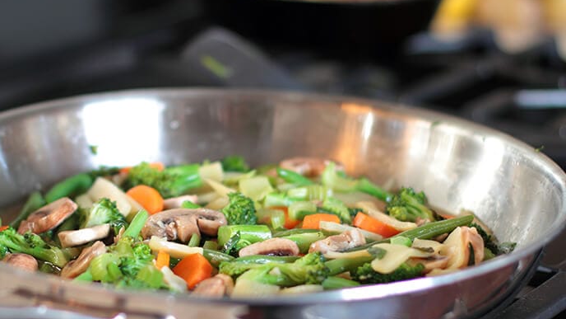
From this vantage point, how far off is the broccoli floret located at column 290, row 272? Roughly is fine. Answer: 26 inches
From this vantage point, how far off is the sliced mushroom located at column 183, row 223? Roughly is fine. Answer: 28 inches
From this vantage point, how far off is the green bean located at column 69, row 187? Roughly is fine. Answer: 32 inches
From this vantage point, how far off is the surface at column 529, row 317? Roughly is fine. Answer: 27 inches
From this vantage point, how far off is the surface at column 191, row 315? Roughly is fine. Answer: 23 inches
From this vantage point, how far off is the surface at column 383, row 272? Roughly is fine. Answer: 26 inches
